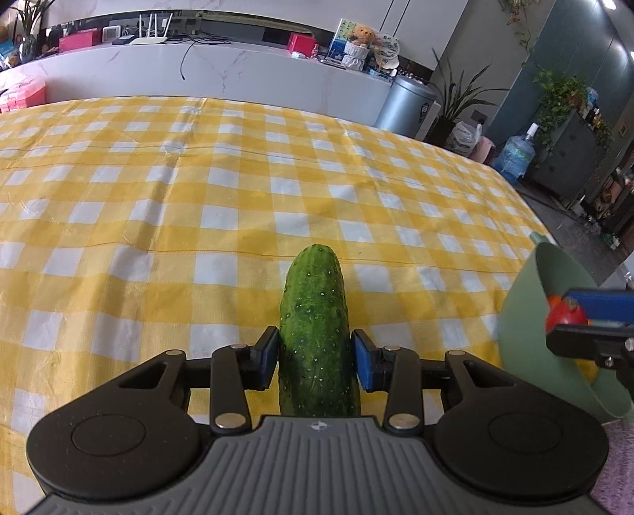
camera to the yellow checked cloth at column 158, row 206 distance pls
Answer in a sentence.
From the lens, the yellow checked cloth at column 158, row 206 is about 218 millimeters away.
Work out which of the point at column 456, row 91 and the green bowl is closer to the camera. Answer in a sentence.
Of the point at column 456, row 91 and the green bowl, the shallower in depth is the green bowl.
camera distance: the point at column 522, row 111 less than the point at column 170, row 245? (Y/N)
N
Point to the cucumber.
column 317, row 332
